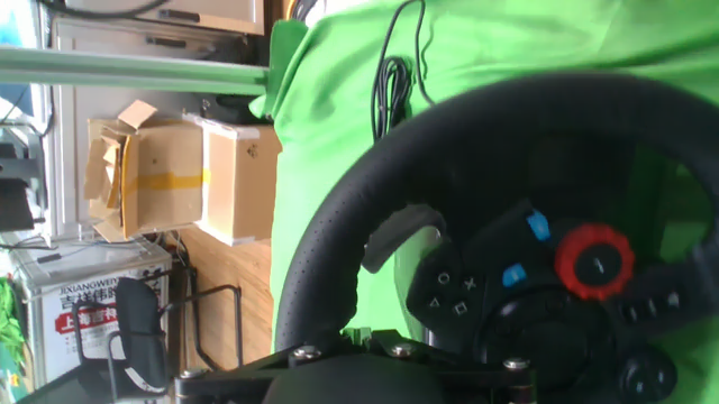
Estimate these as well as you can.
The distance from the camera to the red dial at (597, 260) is 0.24 m.
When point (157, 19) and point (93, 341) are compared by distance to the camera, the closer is point (157, 19).
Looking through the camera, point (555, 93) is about 0.21 m away.
